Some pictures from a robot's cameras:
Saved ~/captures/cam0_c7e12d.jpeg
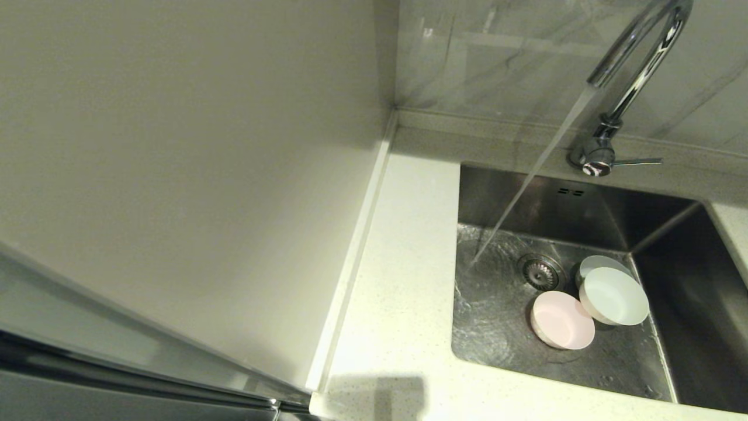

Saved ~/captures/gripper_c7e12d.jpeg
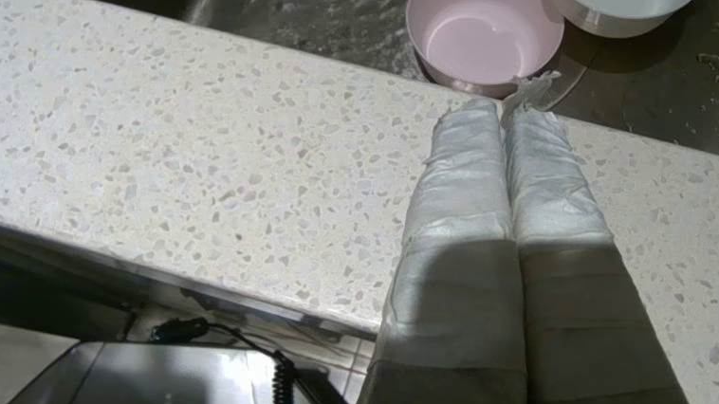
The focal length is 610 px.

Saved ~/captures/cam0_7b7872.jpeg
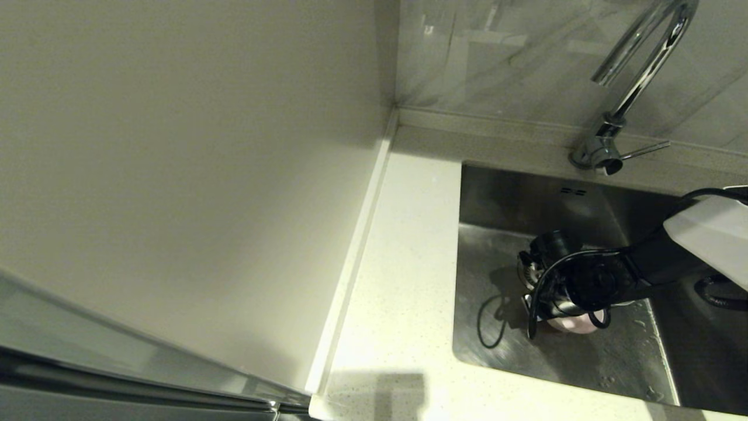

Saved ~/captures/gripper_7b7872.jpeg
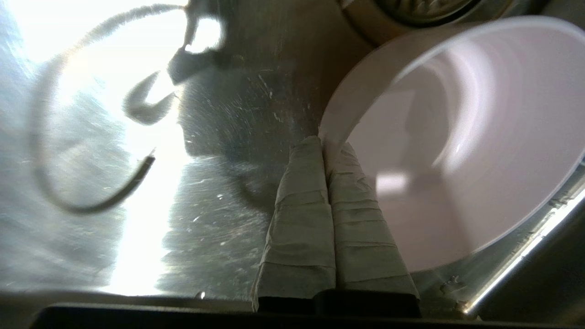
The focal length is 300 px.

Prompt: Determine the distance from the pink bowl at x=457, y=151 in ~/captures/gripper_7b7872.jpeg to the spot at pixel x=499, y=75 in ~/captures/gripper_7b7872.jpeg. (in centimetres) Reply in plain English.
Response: 5.4 cm or so.

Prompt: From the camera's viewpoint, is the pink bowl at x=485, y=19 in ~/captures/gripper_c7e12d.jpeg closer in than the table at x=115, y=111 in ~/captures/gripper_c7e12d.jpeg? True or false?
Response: False.

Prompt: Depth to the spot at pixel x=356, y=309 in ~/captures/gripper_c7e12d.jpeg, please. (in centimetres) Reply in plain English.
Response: 21.1 cm.

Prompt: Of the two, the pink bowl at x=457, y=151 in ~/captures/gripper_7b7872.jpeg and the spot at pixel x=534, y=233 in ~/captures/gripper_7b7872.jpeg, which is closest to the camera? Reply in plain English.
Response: The closer one is the pink bowl at x=457, y=151 in ~/captures/gripper_7b7872.jpeg.

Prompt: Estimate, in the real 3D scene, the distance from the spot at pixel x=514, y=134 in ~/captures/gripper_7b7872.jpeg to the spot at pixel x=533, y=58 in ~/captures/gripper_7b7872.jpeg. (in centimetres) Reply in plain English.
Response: Roughly 5.0 cm in a straight line.

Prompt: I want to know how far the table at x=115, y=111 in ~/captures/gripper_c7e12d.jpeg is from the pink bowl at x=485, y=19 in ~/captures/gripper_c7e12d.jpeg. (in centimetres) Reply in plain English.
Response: Estimated: 32.0 cm.

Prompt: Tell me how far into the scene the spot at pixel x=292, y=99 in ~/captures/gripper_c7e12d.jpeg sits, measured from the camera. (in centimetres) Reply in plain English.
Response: 24.1 cm.

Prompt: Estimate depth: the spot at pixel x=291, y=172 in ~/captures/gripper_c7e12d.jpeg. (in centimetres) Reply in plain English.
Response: Looks like 23.1 cm.

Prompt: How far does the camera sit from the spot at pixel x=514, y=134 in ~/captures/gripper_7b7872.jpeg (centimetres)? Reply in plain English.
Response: About 17.3 cm.

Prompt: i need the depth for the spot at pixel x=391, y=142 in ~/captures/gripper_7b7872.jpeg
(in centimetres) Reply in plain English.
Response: Depth: 19.5 cm.

